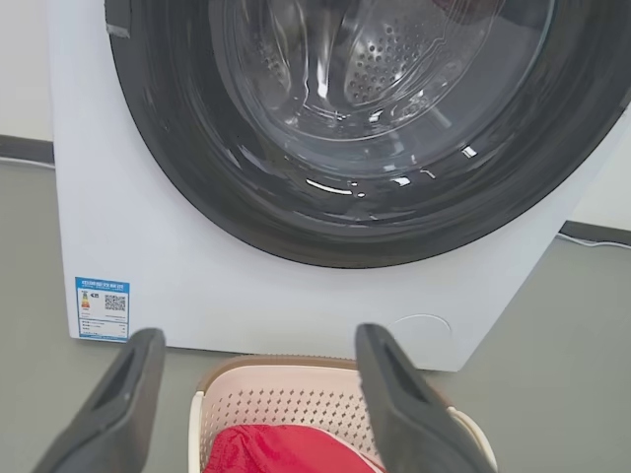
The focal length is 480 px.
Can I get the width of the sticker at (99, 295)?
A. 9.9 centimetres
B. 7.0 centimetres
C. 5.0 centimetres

B.

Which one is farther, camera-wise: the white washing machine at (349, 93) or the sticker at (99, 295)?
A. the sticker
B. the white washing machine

A.

